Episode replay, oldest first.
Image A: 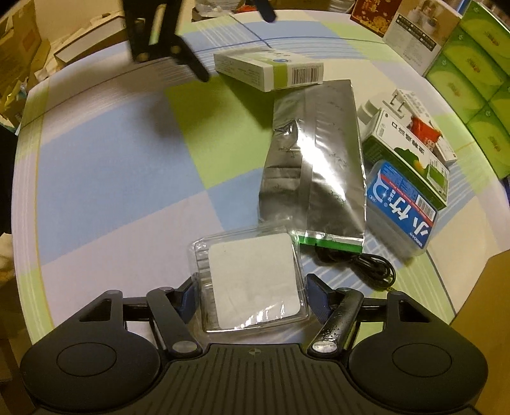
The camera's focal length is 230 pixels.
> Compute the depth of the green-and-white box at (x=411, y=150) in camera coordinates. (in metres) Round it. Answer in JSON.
{"value_m": 0.19}
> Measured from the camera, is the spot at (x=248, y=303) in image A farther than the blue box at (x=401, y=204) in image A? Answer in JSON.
{"value": false}
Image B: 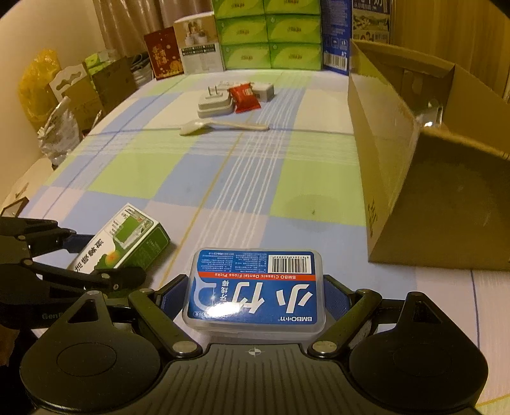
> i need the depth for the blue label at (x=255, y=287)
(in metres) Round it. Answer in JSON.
{"value_m": 0.12}
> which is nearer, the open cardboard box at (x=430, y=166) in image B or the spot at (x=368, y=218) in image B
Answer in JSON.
{"value": "open cardboard box at (x=430, y=166) in image B"}
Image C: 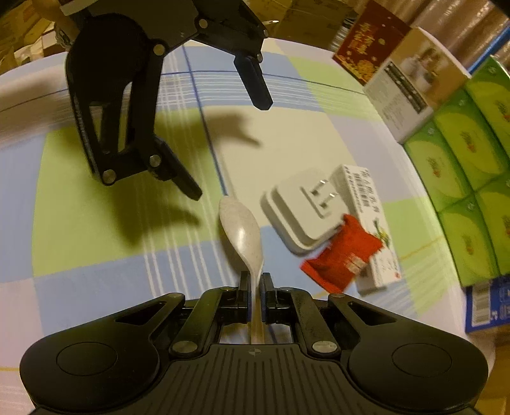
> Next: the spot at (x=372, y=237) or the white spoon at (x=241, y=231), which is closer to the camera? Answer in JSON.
{"value": "white spoon at (x=241, y=231)"}
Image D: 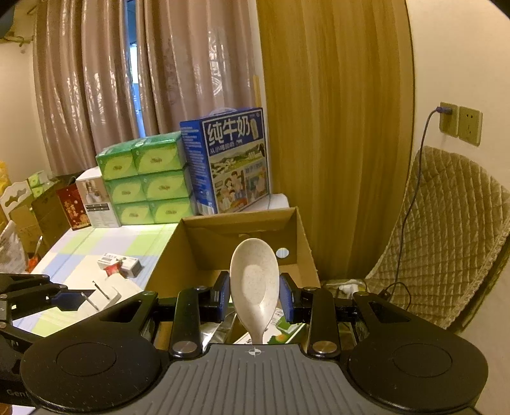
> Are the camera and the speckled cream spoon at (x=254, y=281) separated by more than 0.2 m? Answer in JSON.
{"value": false}
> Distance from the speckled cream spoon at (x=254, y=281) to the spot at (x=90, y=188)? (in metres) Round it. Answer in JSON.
{"value_m": 0.69}
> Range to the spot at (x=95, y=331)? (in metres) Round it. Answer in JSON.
{"value_m": 0.05}
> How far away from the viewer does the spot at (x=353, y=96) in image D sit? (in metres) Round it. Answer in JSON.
{"value_m": 0.59}
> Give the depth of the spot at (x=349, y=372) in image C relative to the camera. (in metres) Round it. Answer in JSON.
{"value_m": 0.04}
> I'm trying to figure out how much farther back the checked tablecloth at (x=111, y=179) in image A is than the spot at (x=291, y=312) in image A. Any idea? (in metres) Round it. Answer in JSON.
{"value_m": 0.07}
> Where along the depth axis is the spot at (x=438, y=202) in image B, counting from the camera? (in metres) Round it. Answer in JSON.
{"value_m": 0.12}
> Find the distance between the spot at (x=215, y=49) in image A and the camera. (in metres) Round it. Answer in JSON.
{"value_m": 0.27}
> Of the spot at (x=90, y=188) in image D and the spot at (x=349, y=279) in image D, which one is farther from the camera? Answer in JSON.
{"value": "spot at (x=349, y=279) in image D"}
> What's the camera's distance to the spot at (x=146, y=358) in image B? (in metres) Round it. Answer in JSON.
{"value_m": 0.05}
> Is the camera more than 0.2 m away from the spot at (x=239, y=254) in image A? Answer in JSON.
{"value": false}
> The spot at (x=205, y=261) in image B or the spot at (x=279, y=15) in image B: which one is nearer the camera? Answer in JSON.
{"value": "spot at (x=205, y=261) in image B"}
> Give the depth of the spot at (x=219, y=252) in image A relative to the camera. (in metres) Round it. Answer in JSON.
{"value_m": 0.13}
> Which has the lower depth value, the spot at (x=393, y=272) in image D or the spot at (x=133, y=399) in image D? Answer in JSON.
{"value": "spot at (x=133, y=399) in image D"}
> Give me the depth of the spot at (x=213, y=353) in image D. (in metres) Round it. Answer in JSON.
{"value_m": 0.06}
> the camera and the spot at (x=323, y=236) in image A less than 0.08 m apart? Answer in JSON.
{"value": false}
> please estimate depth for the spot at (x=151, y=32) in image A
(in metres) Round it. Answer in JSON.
{"value_m": 0.12}
